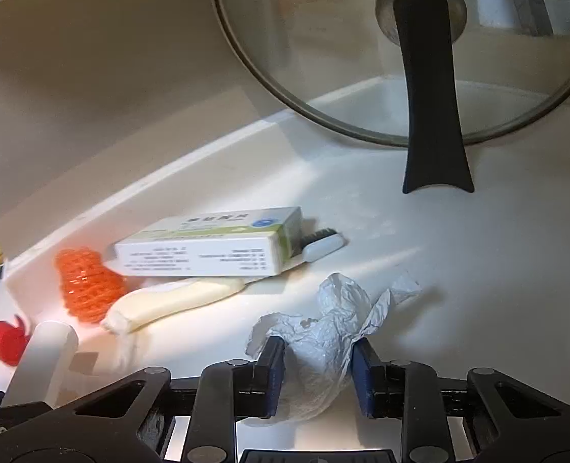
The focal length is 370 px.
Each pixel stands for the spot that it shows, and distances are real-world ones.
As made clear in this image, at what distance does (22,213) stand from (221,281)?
18.7 centimetres

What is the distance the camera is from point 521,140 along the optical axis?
32.3 centimetres

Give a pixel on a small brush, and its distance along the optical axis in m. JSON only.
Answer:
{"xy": [324, 242], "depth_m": 0.259}

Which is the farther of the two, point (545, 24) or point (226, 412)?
point (545, 24)

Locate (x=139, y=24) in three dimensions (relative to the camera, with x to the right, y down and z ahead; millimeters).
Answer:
(-125, -176, 271)

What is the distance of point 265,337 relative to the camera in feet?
0.46

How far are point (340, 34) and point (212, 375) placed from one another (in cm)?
41.0

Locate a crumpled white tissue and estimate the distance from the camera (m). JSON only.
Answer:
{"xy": [329, 326], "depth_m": 0.134}

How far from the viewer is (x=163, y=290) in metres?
0.25

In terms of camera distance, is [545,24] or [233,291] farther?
[545,24]

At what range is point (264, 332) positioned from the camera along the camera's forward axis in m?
0.14

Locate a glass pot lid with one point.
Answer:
(412, 22)

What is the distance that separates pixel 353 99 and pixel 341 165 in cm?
9.8

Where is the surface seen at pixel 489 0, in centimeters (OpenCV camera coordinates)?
(21.3, -25.6, 31.2)

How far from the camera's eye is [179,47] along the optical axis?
299 millimetres

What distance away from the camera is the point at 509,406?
0.07 metres

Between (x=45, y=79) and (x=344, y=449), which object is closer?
(x=344, y=449)

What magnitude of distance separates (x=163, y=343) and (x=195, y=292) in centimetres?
4.0

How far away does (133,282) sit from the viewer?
27.0 cm

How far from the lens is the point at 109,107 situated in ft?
0.93
